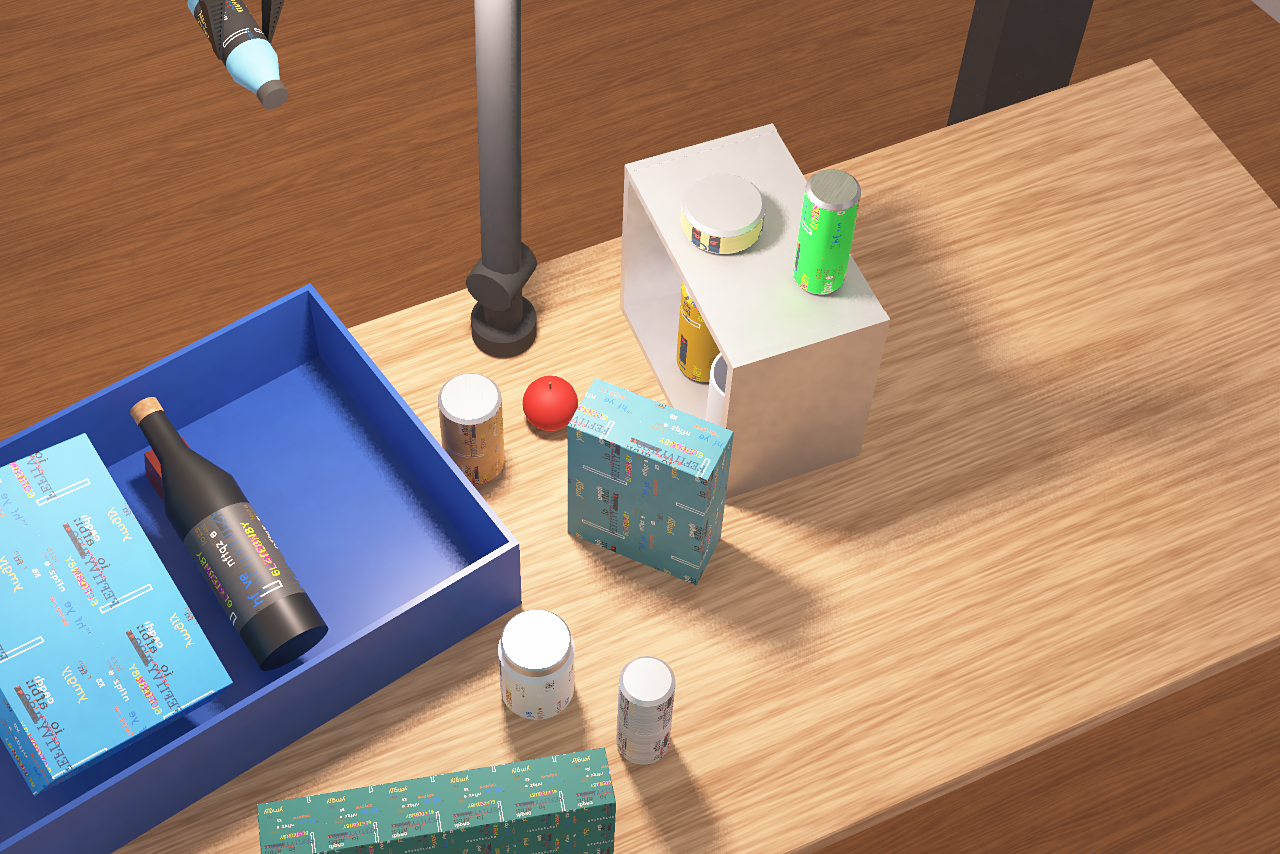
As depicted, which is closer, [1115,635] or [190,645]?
[190,645]

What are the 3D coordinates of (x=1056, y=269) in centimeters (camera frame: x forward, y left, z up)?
(226.5, -49.2, 18.6)

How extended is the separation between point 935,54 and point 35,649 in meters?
2.34

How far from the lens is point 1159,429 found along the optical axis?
7.010 feet

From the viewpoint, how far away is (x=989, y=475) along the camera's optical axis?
209.4cm

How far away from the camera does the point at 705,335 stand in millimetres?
2064

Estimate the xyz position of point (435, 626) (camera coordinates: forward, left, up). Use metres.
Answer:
(1.901, 0.203, -0.198)

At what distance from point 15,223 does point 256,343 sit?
1.41 m

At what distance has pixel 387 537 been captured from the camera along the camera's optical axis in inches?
79.60

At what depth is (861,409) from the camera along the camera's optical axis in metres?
2.02

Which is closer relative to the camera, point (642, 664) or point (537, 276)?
point (642, 664)

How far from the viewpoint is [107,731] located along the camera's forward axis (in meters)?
1.75

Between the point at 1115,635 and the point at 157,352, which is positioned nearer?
the point at 1115,635

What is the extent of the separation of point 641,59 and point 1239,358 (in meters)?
1.64

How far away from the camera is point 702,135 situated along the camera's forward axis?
11.348ft

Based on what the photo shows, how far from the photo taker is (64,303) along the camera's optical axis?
3.20 metres

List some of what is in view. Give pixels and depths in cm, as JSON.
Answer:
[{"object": "bottle", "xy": [231, 547], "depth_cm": 186.9}]

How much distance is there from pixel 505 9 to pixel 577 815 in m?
0.73
